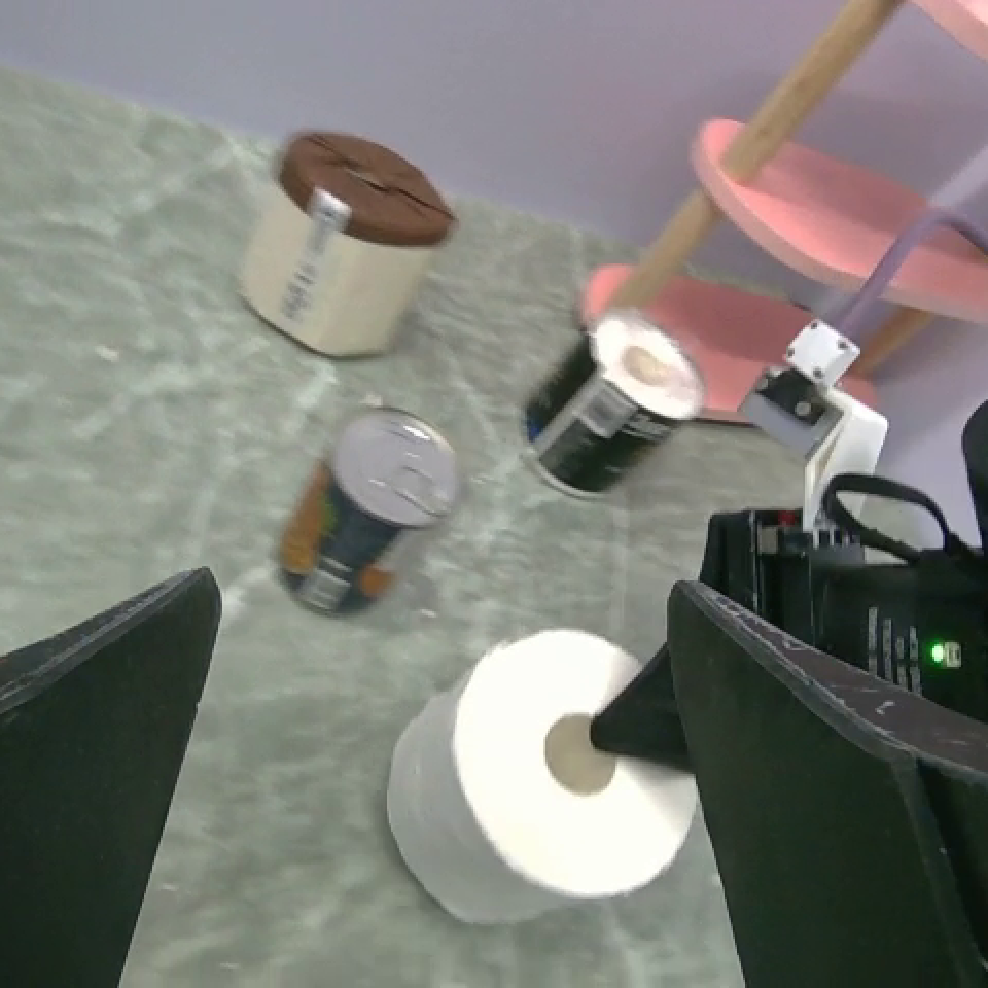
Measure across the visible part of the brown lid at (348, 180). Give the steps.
Real span ≈ 11.6 cm
Opposite edges: (286, 145), (446, 236)
Span in pixels = √((446 - 286)² + (236 - 145)²) = 184 px
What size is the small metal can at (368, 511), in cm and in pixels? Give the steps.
Real span ≈ 12.5 cm
Opposite edges: (305, 604), (428, 424)
Span in pixels = √((428 - 305)² + (604 - 424)²) = 218 px
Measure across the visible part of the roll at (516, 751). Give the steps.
Real span ≈ 9.9 cm
Opposite edges: (475, 663), (586, 900)
Span in pixels = √((586 - 475)² + (900 - 663)²) = 262 px
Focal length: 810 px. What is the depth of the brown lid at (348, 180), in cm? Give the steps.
Distance = focal length · real span / span in pixels = 810 · 11.6 / 184 = 51.1 cm
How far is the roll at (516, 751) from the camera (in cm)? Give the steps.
Distance = focal length · real span / span in pixels = 810 · 9.9 / 262 = 30.6 cm
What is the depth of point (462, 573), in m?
0.534
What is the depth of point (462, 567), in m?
0.537
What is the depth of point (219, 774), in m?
0.398
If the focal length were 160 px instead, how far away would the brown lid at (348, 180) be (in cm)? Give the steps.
Distance = focal length · real span / span in pixels = 160 · 11.6 / 184 = 10.1 cm
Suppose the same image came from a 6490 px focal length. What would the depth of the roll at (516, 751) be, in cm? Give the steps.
Distance = focal length · real span / span in pixels = 6490 · 9.9 / 262 = 245.2 cm
